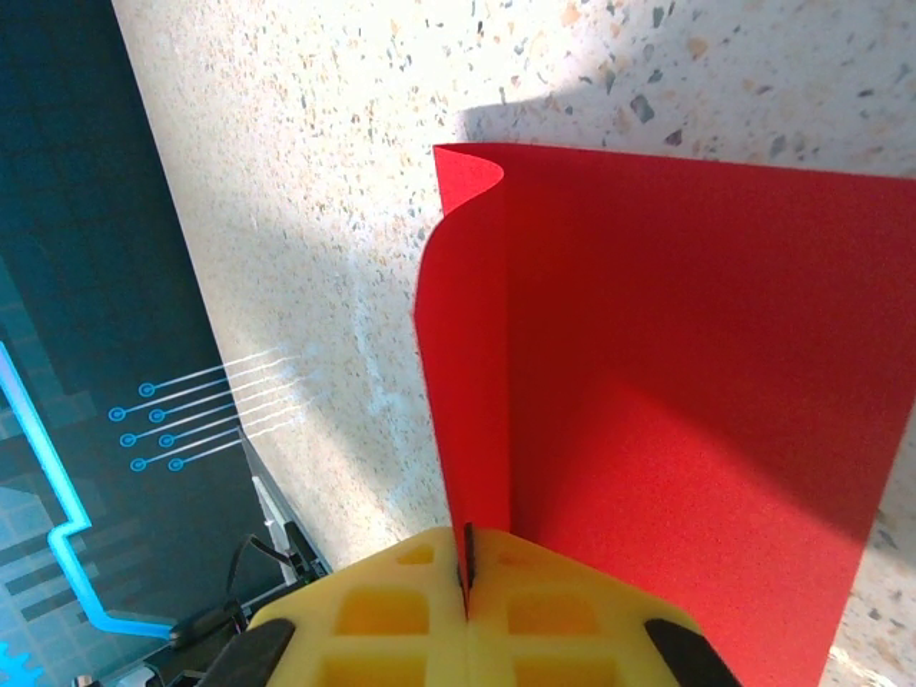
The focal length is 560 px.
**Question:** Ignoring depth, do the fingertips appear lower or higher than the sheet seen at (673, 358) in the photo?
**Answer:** lower

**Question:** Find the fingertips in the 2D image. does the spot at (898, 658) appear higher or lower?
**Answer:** lower

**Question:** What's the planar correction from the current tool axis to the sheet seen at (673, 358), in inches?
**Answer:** right by 1.3 in; up by 1.2 in

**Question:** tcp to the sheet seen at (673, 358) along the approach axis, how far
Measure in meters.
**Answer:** 0.015 m

